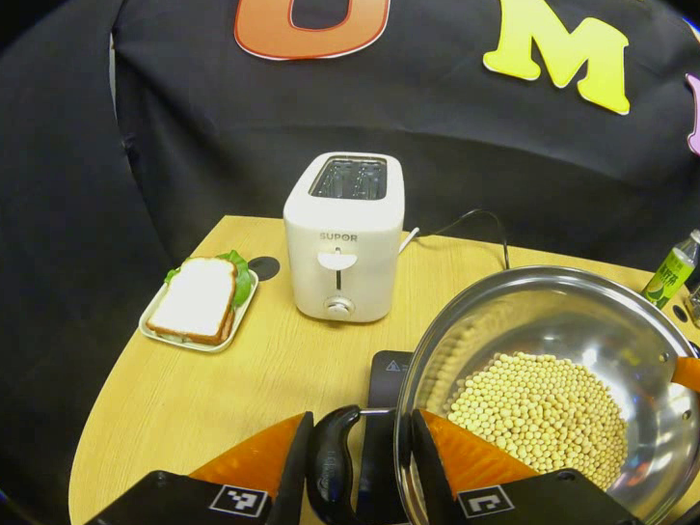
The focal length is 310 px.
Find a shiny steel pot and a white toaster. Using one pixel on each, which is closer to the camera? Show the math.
Shiny steel pot: pixel (557, 387), depth ≈ 20.5 cm
White toaster: pixel (344, 234), depth ≈ 27.0 cm
Compare the depths: 20.5 < 27.0
Closer: shiny steel pot
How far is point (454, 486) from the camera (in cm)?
7.5
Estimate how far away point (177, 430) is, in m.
0.237
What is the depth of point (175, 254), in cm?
61.6
